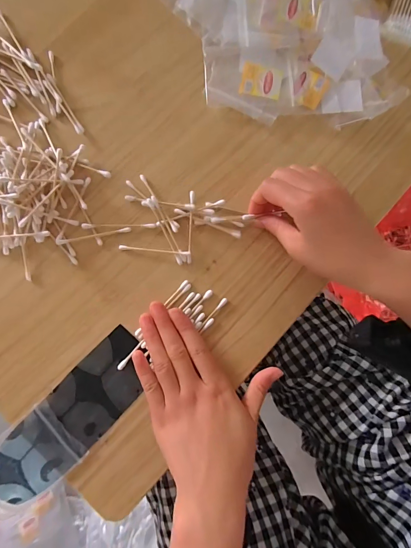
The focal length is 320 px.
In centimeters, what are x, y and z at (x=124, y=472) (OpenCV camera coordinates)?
(-7.2, 17.7, 30.3)

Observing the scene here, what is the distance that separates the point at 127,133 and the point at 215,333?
0.712ft

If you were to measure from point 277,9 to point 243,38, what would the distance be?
5.6 cm

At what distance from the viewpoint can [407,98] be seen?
34.1cm

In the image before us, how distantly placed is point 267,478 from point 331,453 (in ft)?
0.255

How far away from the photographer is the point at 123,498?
30.3 cm

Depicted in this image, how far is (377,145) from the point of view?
0.338 meters

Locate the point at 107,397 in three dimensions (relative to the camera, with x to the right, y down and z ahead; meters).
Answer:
(-0.089, 0.111, 0.302)

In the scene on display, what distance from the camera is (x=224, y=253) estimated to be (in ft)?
1.048

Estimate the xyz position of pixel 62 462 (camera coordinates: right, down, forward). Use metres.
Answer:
(-0.125, 0.164, 0.296)

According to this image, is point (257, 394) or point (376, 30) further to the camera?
point (376, 30)

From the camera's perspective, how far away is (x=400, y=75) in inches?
13.57

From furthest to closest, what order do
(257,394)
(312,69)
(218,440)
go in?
1. (312,69)
2. (257,394)
3. (218,440)

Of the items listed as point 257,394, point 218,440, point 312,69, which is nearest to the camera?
point 218,440

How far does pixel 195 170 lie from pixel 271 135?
89 millimetres

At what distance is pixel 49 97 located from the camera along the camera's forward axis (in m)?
0.309

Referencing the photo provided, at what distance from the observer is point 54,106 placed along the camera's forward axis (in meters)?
0.309

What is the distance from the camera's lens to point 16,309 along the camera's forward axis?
0.985 ft

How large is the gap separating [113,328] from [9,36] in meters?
0.314

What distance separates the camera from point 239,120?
325 mm

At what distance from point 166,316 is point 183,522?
152mm

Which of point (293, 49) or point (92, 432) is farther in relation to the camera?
point (293, 49)
